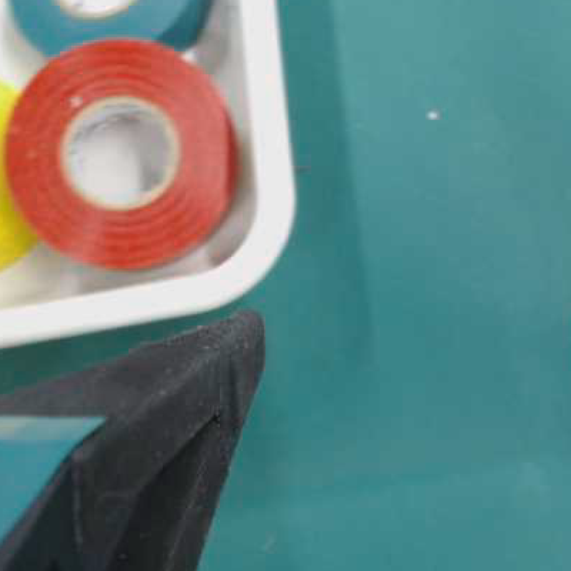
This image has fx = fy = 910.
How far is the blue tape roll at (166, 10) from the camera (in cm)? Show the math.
Actual size ≈ 7.0 cm
Edges: (12, 7), (209, 7)
Size in pixels = 209 - 12 = 197 px
Distance = focal length · actual size / size in pixels = 910 · 7.0 / 197 = 32.3 cm
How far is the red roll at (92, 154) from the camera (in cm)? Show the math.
Actual size ≈ 7.3 cm
Edges: (6, 154), (236, 154)
Size in pixels = 236 - 6 = 230 px
Distance = focal length · actual size / size in pixels = 910 · 7.3 / 230 = 28.9 cm
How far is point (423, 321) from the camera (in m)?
0.29
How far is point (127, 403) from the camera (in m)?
0.10
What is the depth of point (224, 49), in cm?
32.7
